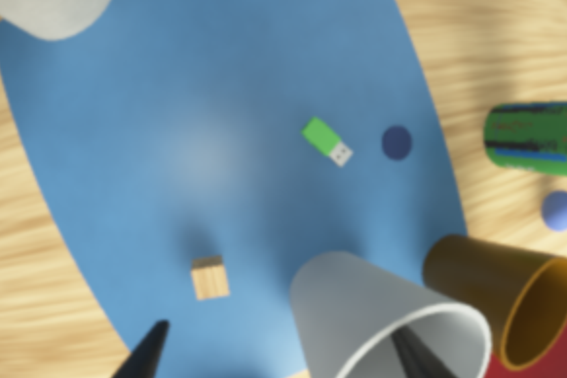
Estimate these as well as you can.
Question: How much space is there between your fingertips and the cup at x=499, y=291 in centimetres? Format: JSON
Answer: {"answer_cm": 12.5}

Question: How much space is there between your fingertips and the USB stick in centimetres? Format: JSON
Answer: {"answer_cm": 11.4}

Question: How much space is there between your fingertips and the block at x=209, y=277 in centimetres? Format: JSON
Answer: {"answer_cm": 6.7}

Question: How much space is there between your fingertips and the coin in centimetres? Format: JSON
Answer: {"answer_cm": 14.7}

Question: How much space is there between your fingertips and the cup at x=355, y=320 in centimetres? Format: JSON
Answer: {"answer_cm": 3.4}

